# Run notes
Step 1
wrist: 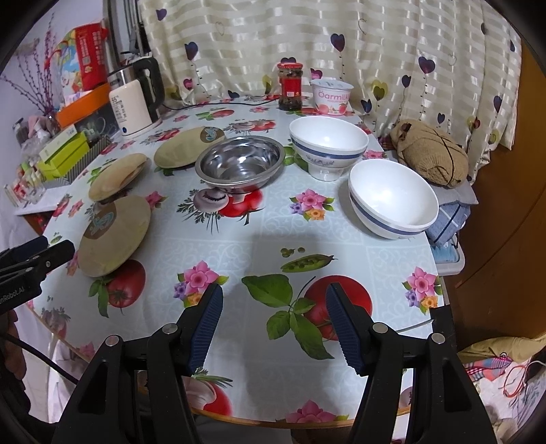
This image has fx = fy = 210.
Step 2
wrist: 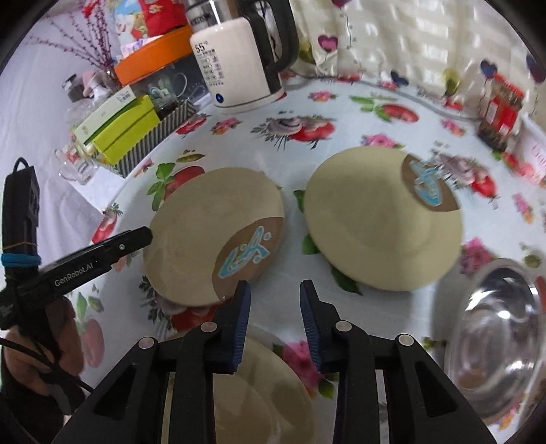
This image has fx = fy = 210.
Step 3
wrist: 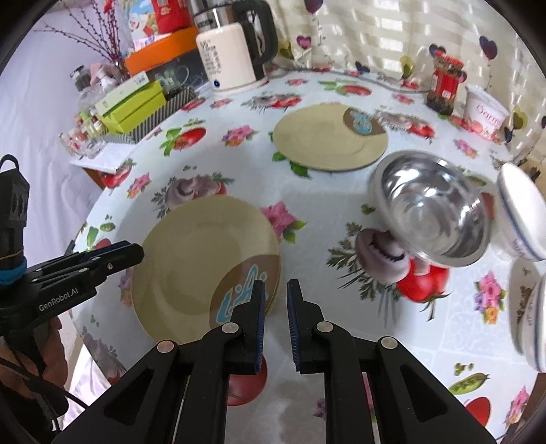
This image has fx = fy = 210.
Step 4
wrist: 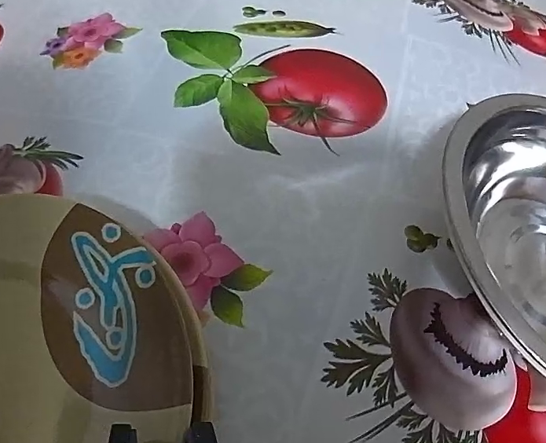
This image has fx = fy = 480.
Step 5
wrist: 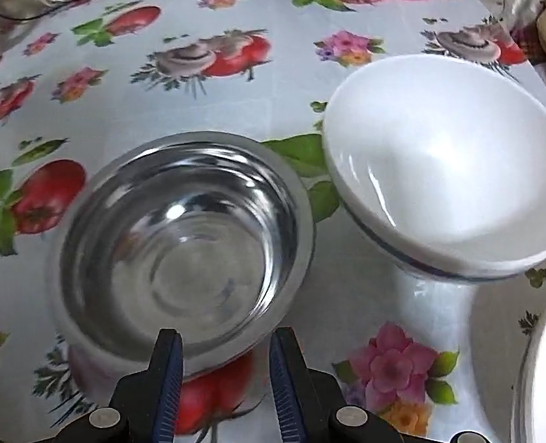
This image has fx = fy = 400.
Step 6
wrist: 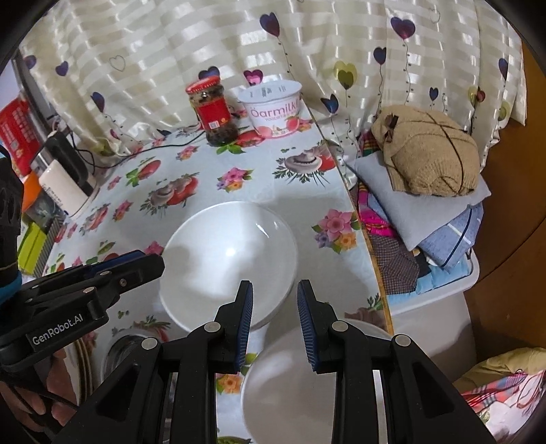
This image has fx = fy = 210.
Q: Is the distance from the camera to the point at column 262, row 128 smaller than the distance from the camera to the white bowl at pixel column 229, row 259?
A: no
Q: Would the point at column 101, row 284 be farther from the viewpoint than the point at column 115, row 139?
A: no
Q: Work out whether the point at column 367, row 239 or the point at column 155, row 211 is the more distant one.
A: the point at column 155, row 211
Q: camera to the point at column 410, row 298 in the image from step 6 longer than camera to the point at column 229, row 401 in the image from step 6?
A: yes
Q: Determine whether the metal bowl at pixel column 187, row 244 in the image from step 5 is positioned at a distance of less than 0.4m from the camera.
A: yes
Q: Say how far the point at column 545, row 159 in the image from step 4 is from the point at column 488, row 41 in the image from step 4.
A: 0.127m
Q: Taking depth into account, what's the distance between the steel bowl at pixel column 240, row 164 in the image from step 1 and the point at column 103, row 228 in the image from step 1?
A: 0.252m
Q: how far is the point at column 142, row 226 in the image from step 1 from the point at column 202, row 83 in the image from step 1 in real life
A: 0.553m
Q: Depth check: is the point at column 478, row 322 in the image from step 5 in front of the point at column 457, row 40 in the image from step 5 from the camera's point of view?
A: yes
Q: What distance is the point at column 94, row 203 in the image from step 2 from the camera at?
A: 0.324m
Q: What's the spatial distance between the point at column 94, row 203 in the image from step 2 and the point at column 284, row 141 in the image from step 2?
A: 0.404m
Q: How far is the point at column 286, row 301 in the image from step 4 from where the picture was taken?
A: 0.171m
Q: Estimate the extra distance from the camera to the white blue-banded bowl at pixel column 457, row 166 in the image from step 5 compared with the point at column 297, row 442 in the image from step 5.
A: 0.102m
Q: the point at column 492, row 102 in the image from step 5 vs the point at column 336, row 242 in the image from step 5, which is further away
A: the point at column 336, row 242 in the image from step 5
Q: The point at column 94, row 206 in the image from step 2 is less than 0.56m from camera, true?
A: yes
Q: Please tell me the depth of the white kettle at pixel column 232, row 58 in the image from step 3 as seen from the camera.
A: 0.330m
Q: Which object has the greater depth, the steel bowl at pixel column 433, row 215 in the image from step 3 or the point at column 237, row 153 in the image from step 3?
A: the point at column 237, row 153 in the image from step 3
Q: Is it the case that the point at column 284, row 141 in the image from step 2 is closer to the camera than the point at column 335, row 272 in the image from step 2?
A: no
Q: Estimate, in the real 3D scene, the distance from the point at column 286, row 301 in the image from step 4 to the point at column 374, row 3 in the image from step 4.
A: 0.213m
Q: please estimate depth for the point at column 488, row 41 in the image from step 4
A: 0.271m
